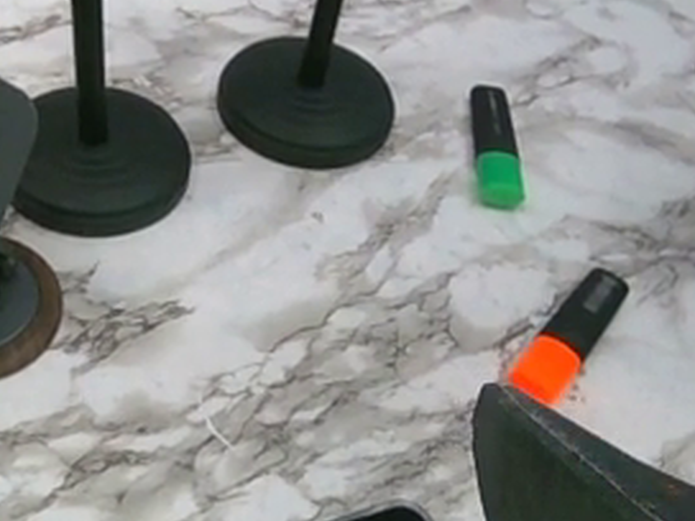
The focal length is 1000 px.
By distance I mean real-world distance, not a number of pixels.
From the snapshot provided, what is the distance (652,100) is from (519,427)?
0.64m

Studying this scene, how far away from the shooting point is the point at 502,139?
2.099ft

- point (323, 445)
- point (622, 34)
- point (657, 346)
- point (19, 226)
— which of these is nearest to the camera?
point (323, 445)

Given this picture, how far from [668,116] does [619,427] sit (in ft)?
0.91

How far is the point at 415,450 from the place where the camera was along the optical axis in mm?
491

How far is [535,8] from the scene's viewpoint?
77.8 cm

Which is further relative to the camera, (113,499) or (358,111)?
(358,111)

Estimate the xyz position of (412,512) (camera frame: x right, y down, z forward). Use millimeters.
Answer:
(29, 114, 458)

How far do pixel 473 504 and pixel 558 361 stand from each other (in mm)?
93

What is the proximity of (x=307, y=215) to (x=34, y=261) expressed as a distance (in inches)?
6.29

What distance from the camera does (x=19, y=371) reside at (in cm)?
46.9

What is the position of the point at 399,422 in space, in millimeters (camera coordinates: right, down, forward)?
(25, 80, 500)

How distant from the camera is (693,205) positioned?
0.66m

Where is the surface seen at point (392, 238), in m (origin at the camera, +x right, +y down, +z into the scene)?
(0.024, -0.012, 0.583)

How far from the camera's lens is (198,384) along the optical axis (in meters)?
0.49

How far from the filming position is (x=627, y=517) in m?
0.10

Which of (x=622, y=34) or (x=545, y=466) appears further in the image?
(x=622, y=34)

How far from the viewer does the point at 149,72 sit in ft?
2.09

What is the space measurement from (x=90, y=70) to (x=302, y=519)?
25.3 cm

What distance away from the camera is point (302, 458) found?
1.555 feet

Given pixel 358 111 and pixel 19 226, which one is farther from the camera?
pixel 358 111

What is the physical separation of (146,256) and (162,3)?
0.23 m

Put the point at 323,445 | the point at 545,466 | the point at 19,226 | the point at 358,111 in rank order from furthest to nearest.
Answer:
the point at 358,111
the point at 19,226
the point at 323,445
the point at 545,466
